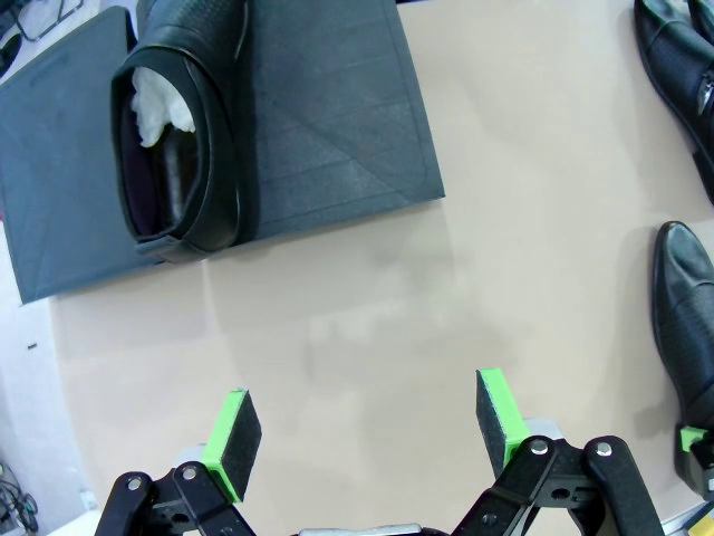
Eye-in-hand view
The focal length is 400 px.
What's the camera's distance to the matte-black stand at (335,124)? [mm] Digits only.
278
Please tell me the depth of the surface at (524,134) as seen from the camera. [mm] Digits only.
334
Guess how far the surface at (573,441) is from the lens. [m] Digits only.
0.314
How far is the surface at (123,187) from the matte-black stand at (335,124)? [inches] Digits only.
6.0
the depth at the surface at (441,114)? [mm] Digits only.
345
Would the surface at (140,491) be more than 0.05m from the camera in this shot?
Yes.
